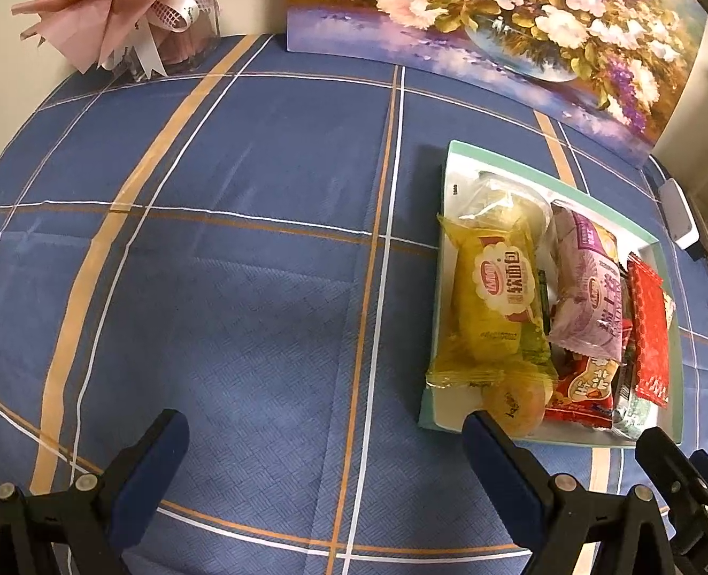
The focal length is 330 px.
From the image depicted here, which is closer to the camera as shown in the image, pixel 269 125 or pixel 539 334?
pixel 539 334

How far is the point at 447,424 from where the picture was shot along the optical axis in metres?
0.159

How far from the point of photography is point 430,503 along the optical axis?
166 millimetres

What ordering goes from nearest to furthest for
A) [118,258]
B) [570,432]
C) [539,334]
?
[539,334]
[570,432]
[118,258]

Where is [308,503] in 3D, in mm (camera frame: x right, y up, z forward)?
(-24, -125, 160)

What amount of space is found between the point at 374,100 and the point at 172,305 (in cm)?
28.8

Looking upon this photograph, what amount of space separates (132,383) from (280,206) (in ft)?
0.556

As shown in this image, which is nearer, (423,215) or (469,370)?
(469,370)

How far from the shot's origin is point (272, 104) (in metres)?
0.302

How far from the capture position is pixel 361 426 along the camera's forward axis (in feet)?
0.602

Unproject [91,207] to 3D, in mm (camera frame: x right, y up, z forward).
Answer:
(-244, 83, 230)

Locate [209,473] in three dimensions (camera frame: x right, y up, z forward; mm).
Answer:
(-85, -111, 160)

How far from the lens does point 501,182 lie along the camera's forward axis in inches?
8.94

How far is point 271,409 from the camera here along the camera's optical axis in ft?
0.596

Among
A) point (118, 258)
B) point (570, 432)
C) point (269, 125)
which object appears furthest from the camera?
point (269, 125)

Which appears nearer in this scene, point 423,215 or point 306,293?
point 306,293

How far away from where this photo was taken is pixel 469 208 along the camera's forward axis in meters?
0.230

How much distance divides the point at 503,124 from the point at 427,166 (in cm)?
15.5

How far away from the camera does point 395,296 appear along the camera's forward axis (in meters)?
0.222

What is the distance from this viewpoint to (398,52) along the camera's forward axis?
351 mm

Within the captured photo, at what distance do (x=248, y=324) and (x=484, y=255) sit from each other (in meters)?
0.149

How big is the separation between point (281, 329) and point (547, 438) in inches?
8.03

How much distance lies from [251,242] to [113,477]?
0.192 metres
